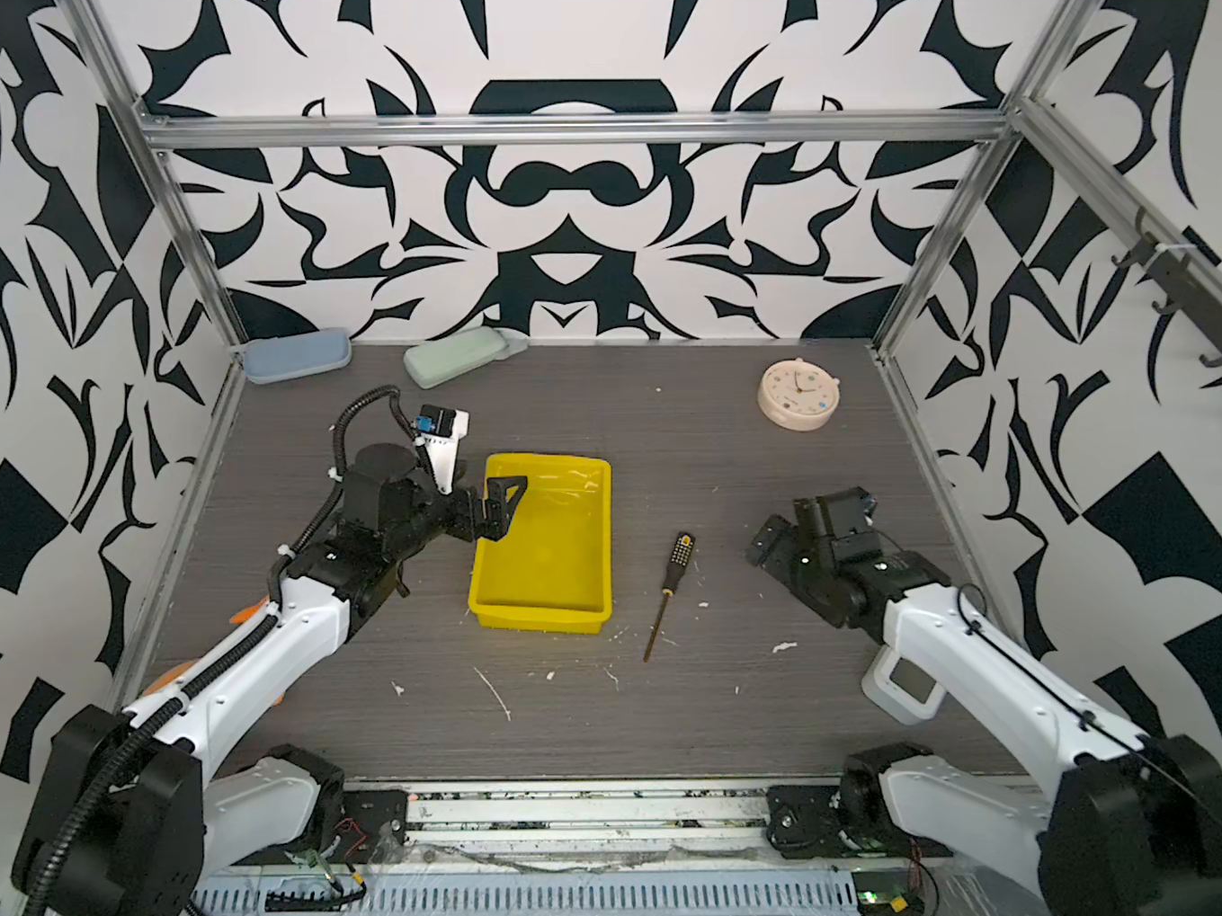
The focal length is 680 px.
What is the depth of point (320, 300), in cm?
120.2
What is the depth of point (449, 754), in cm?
80.9
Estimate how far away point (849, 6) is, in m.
0.848
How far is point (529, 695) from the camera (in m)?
0.850
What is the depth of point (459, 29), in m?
0.863
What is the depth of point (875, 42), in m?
0.879
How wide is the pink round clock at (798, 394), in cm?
12.9
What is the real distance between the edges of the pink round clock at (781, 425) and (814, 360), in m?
0.140
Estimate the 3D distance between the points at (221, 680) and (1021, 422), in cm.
101.8
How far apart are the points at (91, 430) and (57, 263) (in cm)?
21.0
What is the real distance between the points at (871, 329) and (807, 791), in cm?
83.3
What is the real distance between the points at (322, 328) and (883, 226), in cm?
97.7
